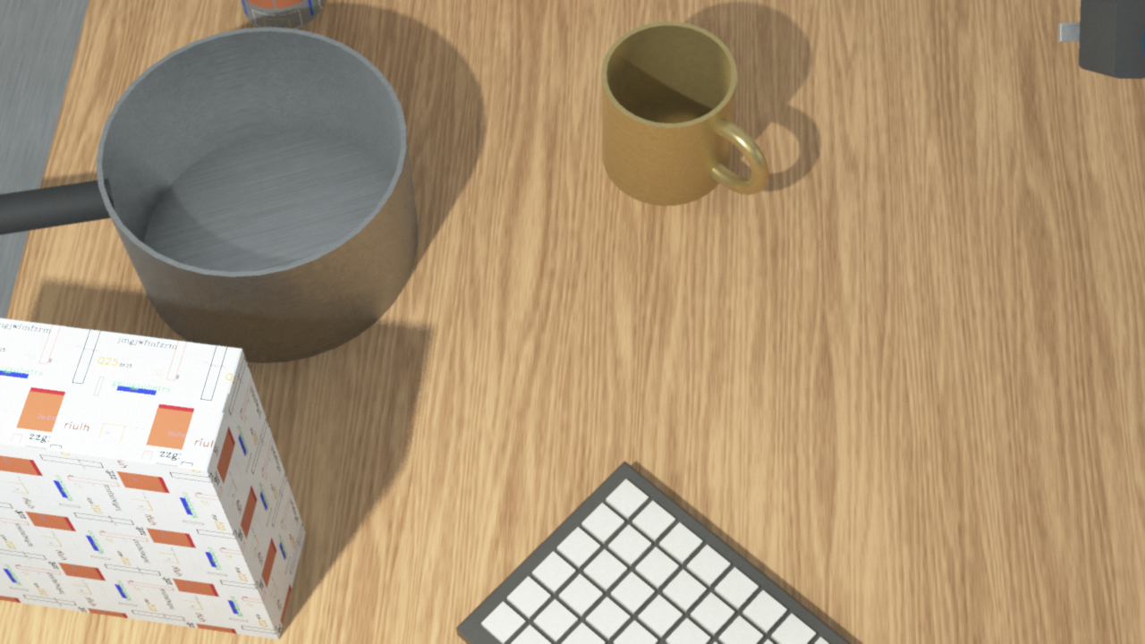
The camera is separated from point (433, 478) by 99.9 centimetres.
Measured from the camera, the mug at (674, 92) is 111.6 centimetres away.
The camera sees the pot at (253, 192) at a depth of 109.6 centimetres.
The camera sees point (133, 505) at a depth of 82.9 centimetres.
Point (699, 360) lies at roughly 103.4 centimetres from the camera.
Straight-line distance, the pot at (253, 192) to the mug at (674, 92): 26.2 centimetres.
